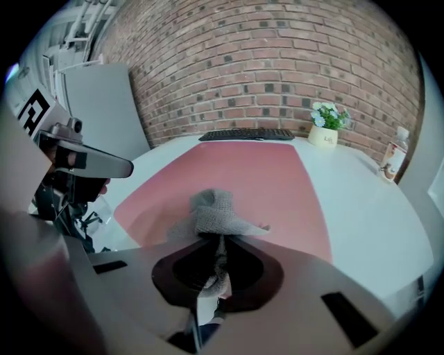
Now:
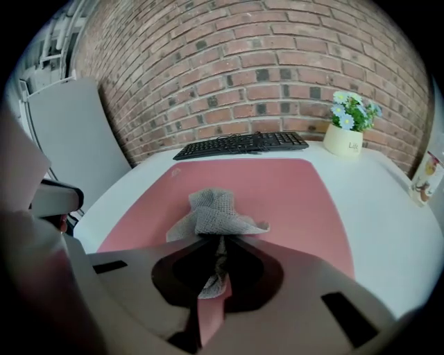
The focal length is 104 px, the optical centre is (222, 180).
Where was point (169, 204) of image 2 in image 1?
[205, 158]
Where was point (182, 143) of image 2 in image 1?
[202, 131]
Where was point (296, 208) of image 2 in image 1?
[278, 160]
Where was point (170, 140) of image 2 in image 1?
[192, 127]
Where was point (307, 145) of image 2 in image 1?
[294, 137]
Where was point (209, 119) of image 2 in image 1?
[227, 115]
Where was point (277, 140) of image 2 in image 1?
[274, 133]
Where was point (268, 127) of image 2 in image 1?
[270, 125]
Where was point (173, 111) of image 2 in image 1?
[199, 105]
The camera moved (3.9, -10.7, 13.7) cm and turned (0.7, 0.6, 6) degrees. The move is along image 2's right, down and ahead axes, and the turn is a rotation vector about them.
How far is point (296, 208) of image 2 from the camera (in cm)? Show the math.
In image 1: (278, 160)
Lens distortion: too large to triangulate
Depth ~ 12.8 cm
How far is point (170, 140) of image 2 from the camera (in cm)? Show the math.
In image 1: (192, 127)
Lens distortion: too large to triangulate
Depth ~ 50.7 cm
